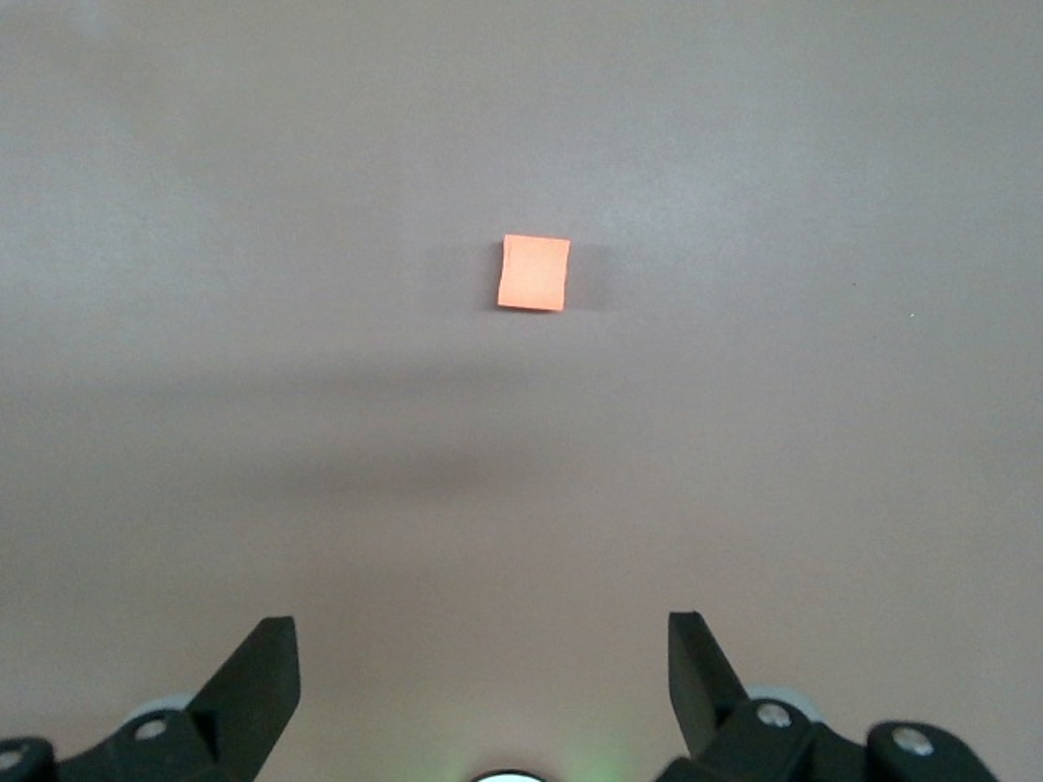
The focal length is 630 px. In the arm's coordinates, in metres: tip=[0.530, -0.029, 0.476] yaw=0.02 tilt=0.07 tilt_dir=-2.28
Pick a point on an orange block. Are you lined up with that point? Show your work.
Orange block: at (533, 259)
Where the gripper would land: (533, 370)
Error right in the image ≈ 0.002 m
Error up in the image ≈ 0.109 m
Image right, in the arm's axes = (cos(yaw), sin(yaw)) = (cos(0.02), sin(0.02)) = (1.000, 0.020)
Image up, in the arm's axes = (-sin(yaw), cos(yaw)) = (-0.020, 1.000)
Move = error right × image right + error up × image up = 0.002 × (1.000, 0.020) + 0.109 × (-0.020, 1.000) = (0.000, 0.109) m
Target = tip + move = (0.530, -0.029) + (0.000, 0.109) = (0.530, 0.080) m
Length of the move = √(0.000² + 0.109²) = 0.109 m
Lined up (within 0.02 m)? 0.109 ≥ 0.02, so no
